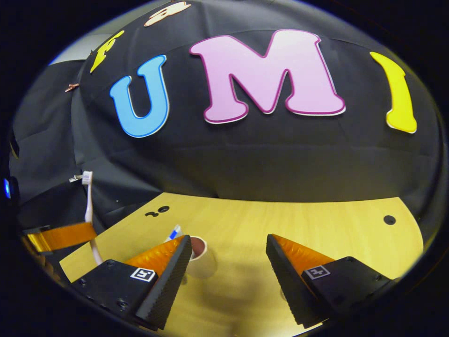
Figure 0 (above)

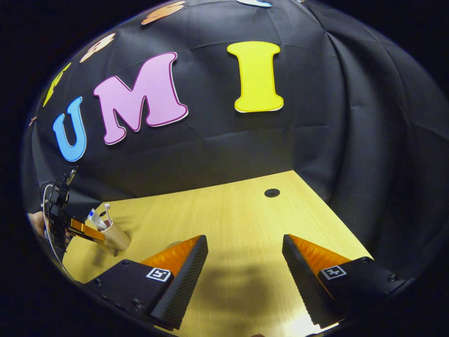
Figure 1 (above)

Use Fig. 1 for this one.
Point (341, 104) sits 0.397 meters from the camera.
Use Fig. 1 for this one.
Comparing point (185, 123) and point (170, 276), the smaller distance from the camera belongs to point (170, 276).
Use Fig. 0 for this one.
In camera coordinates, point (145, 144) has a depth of 0.532 meters.
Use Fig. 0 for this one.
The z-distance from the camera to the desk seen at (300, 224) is 0.370 meters.
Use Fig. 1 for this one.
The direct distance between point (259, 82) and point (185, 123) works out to 0.288 meters.
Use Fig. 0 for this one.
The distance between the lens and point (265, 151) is 0.404 meters.
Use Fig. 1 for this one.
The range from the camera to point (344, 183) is 0.475 meters.
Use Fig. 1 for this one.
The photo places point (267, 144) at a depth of 0.542 meters.
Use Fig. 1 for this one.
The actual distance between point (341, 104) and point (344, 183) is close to 0.371 meters.
